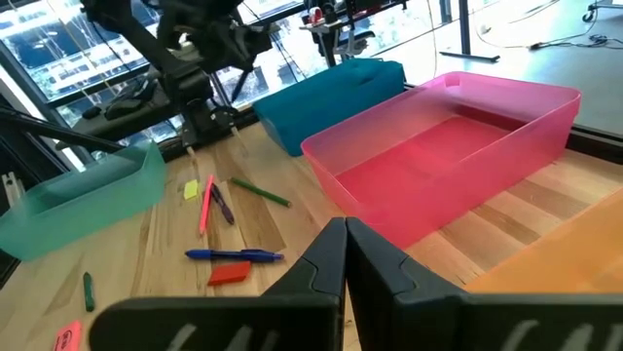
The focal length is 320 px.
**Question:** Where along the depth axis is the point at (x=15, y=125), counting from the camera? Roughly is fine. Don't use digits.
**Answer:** Twenty-three inches

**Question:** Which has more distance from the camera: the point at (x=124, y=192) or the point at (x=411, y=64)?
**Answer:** The point at (x=411, y=64)

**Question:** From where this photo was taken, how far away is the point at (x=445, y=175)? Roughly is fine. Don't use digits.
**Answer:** Eleven inches

